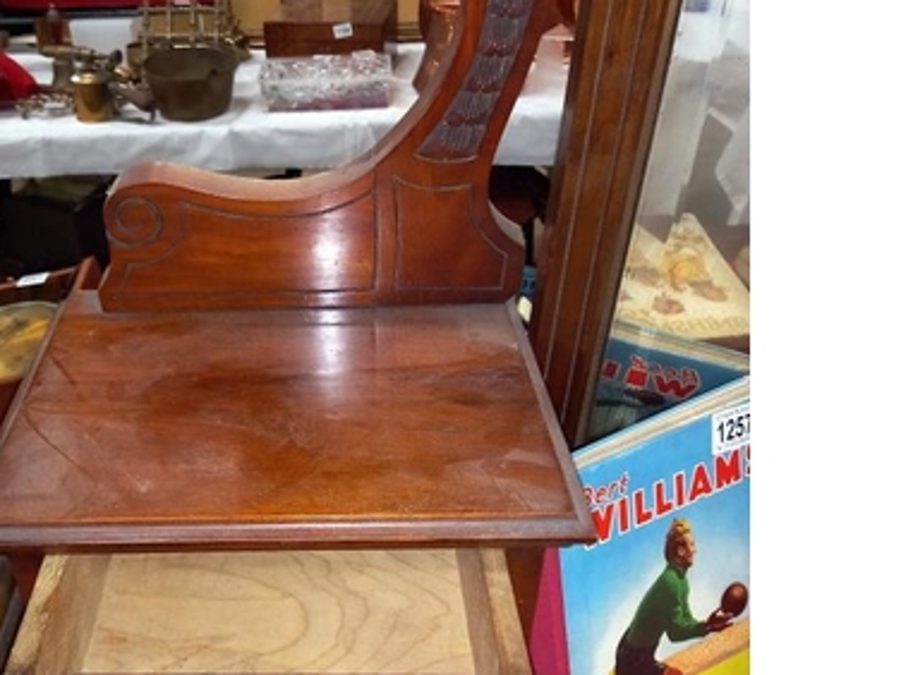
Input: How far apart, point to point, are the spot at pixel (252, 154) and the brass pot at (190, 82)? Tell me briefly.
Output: Just about 0.16 m.
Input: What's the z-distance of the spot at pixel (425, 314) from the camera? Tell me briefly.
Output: Roughly 1.65 m.
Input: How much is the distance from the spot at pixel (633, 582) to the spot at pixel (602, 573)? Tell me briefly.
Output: It's about 0.04 m.
